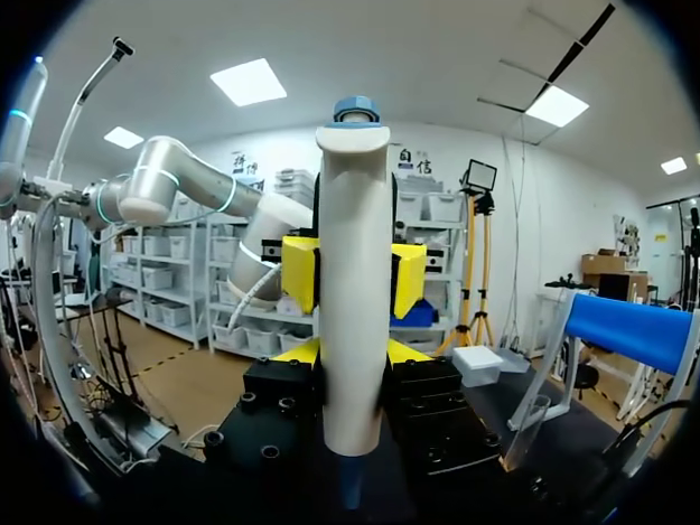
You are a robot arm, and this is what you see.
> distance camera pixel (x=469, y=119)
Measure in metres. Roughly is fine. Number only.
2.0
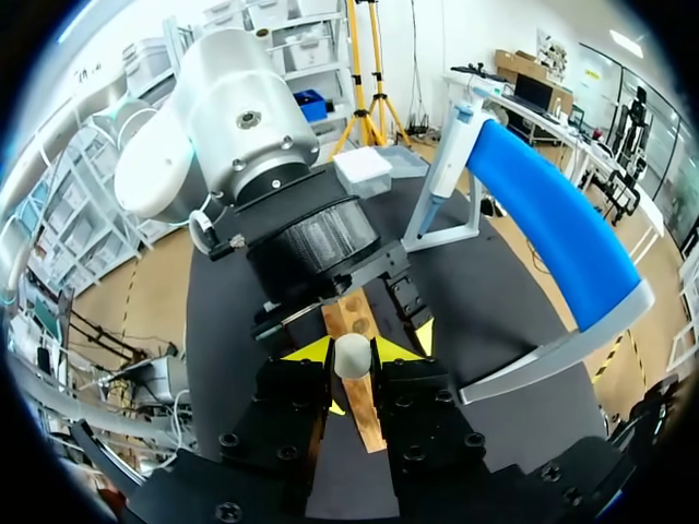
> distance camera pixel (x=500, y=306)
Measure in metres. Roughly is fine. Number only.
0.3
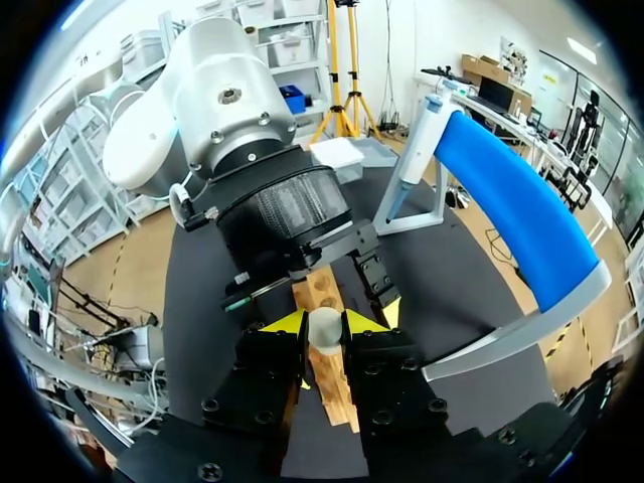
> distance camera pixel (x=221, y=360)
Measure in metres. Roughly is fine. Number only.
0.3
